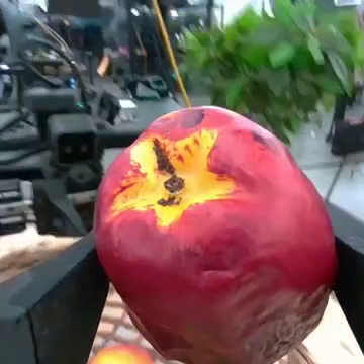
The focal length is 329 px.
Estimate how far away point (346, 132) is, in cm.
367.5
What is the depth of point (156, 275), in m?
0.076
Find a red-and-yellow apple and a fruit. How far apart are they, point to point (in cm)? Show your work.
Red-and-yellow apple: pixel (214, 233), depth ≈ 7.4 cm
Fruit: pixel (114, 273), depth ≈ 8.3 cm
Offset in the image plane ≈ 2.7 cm
Depth offset = 8.3 - 7.4 = 0.9 cm
Distance = √(offset in the image plane² + depth offset²) = √(2.7² + 0.9²) = 2.8 cm
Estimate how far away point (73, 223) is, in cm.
30.6
